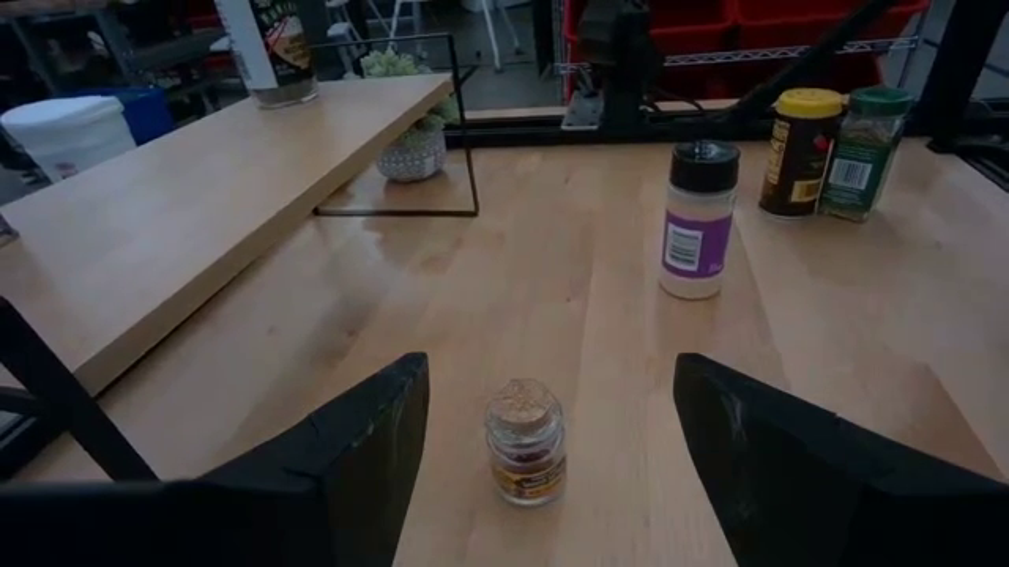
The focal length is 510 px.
What would you say the width of the small cork-topped jar at x=524, y=441 is? Measure in m.
0.037
How long is the small cork-topped jar at x=524, y=441 physically? Measure in m.
0.066
What's the distance from my viewpoint to the small cork-topped jar at x=524, y=441? Measure in m.
0.240
